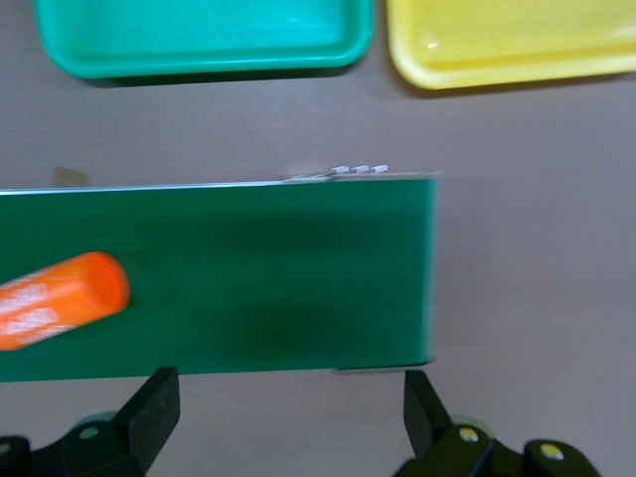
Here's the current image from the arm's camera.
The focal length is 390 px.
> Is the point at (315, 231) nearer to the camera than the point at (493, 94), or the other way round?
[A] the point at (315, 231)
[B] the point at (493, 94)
[A] the point at (315, 231)
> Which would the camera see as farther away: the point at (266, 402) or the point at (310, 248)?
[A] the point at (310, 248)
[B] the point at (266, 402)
[B] the point at (266, 402)
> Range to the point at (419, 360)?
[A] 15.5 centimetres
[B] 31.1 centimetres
[B] 31.1 centimetres
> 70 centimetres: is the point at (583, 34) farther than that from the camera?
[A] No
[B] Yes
[A] No
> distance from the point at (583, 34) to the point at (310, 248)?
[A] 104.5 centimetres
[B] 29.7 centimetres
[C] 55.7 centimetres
[B] 29.7 centimetres
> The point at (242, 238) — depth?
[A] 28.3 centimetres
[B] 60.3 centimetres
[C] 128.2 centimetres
[A] 28.3 centimetres
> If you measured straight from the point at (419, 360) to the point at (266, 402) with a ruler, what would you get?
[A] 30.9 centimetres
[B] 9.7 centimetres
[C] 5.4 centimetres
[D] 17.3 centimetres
[D] 17.3 centimetres
